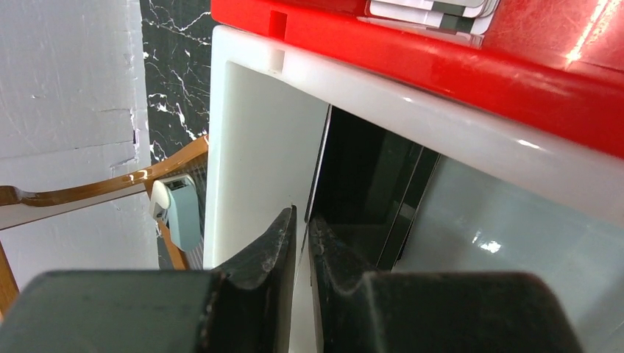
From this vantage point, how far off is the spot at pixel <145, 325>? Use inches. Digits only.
1.2

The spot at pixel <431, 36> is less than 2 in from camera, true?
no

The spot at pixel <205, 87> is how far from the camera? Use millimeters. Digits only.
263

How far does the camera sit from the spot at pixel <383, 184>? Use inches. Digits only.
6.2

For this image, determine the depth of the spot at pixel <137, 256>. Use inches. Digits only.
18.0

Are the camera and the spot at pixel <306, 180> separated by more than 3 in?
yes

